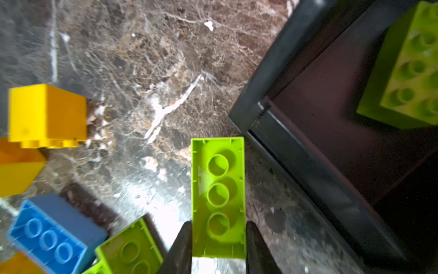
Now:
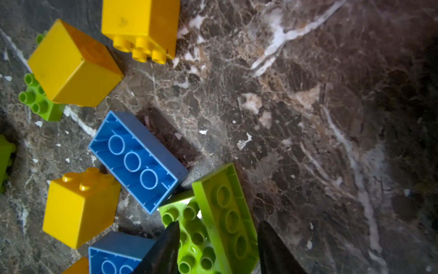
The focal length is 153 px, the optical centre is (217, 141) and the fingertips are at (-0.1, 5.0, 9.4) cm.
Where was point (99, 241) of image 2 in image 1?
out of view
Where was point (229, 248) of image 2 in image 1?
out of view
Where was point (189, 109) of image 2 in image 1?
[104, 178]
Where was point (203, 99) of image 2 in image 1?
[113, 168]
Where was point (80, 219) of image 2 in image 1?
out of view
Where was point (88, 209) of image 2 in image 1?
out of view
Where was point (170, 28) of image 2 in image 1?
[77, 120]
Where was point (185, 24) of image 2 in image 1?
[91, 113]
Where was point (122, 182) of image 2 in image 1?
[41, 261]
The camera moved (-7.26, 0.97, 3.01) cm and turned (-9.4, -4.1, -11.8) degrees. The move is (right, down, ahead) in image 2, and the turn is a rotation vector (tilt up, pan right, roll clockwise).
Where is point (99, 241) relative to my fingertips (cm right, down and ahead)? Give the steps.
In image 1: out of view, so can't triangulate
Estimated depth ≈ 12.1 cm
Right of the camera ≈ -9.4 cm
Down from the camera ≈ 7.3 cm
From the fingertips = (right, down, depth) − fingertips = (-9.4, 7.3, 12.1) − (-0.1, 5.0, 9.4) = (-9.3, 2.3, 2.7) cm
Between the fingers? no
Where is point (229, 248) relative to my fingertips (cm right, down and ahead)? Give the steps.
In image 1: out of view, so can't triangulate
Estimated depth ≈ 9.3 cm
Right of the camera ≈ 0.7 cm
Down from the camera ≈ 6.1 cm
From the fingertips = (right, down, depth) − fingertips = (0.7, 6.1, 9.3) − (-0.1, 5.0, 9.4) = (0.8, 1.1, -0.1) cm
Between the fingers? yes
